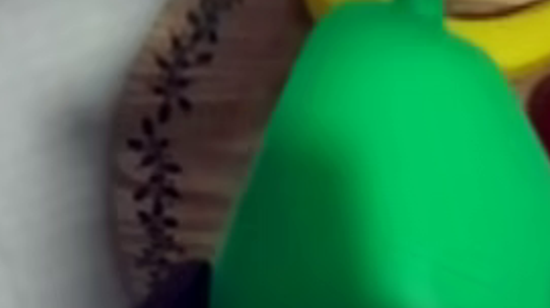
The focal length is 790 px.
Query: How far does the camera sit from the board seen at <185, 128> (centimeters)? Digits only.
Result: 35.6
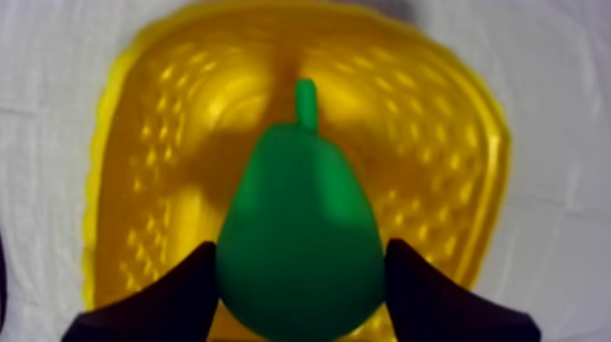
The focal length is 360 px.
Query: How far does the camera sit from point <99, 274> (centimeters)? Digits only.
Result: 11.9
